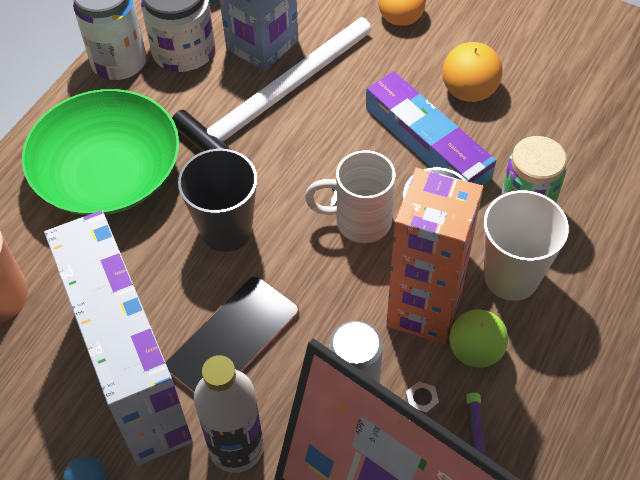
Find the depth of the mug at (358, 209). [centimetres]
115.6
When you look at this picture and think about how far things are from the camera, which would you say is nearer, the box at (427, 130) or point (6, 123)?
box at (427, 130)
Find the distance between the box at (427, 130) and point (227, 249). [centimetres]
29.0
